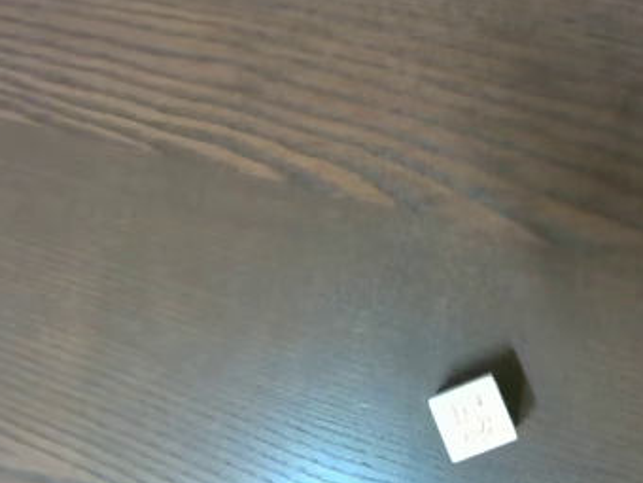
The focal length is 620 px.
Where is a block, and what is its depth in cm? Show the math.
Pixel: (473, 419)
Edges: (459, 387), (485, 450)
Span in pixels = √((485 - 459)² + (450 - 387)²) = 68 px
Real span ≈ 3.0 cm
Distance = focal length × real span / span in pixels = 620 × 3.0 / 68 = 27.4 cm
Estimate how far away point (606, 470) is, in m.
0.286
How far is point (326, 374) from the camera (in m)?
0.313
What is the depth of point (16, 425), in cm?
34.4
